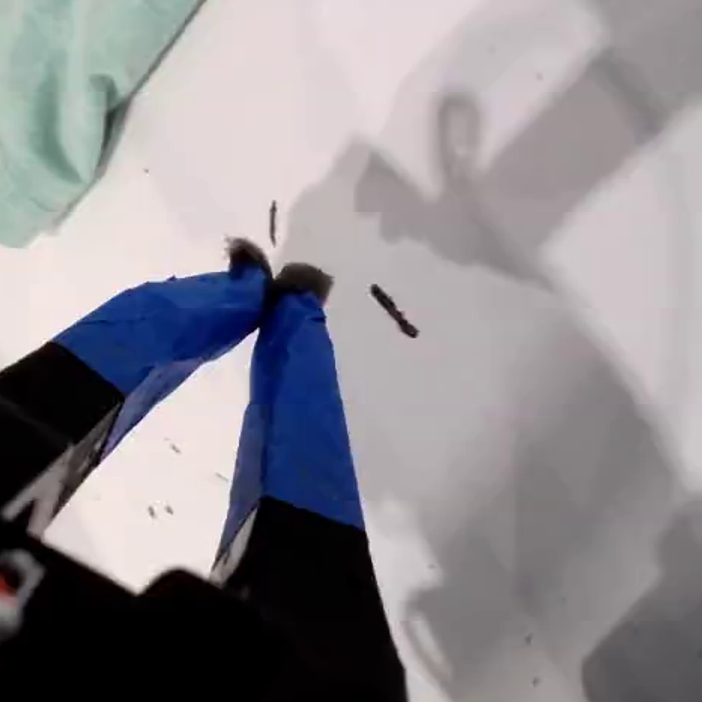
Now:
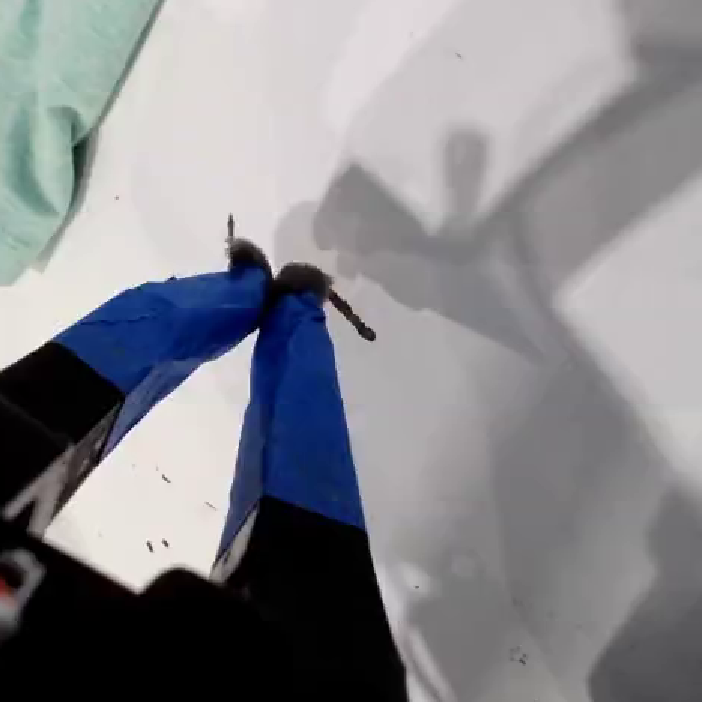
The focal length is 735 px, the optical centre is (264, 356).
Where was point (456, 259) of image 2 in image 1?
[499, 263]
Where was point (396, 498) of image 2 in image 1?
[414, 485]
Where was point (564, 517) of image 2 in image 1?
[580, 514]
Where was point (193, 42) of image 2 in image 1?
[244, 23]
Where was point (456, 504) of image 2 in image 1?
[474, 494]
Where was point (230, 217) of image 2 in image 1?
[273, 204]
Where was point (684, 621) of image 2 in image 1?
[686, 615]
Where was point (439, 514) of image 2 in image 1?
[456, 503]
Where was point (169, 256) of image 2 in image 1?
[198, 233]
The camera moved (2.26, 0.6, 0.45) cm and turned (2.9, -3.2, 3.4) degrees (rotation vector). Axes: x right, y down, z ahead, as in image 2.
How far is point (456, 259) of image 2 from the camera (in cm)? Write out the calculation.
Match in image 1: (499, 263)
Lens distortion: small
With the camera's turn undone = (499, 263) rotated by (-2.9, 3.2, -3.4) degrees = (539, 284)
Shift in x = 539 - 456 = 83 px
Pixels from centre = 539 - 264 = 275 px
Depth = (focal length × move right - pixels from centre × move ahead) / shift = (735 × 2.26 - 275 × 0.45) / 83 = (1661.1 - 123.75) / 83 = 1537.35 / 83 = 18.5 cm
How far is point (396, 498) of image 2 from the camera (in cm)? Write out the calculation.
Match in image 1: (414, 485)
Lens distortion: small
With the camera's turn undone = (414, 485) rotated by (-2.9, 3.2, -3.4) degrees = (468, 515)
Shift in x = 468 - 396 = 72 px
Pixels from centre = 468 - 264 = 204 px
Depth = (focal length × move right - pixels from centre × move ahead) / shift = (735 × 2.26 - 204 × 0.45) / 72 = (1661.1 - 91.8) / 72 = 1569.3 / 72 = 21.8 cm
